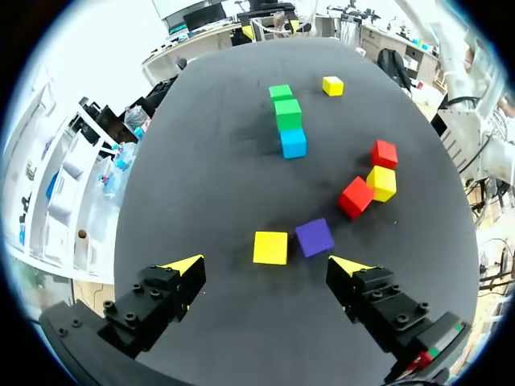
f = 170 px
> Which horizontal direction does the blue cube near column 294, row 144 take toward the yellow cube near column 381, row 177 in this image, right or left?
right
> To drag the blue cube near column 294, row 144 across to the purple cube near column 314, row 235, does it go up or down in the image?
down
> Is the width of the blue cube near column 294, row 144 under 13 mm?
No
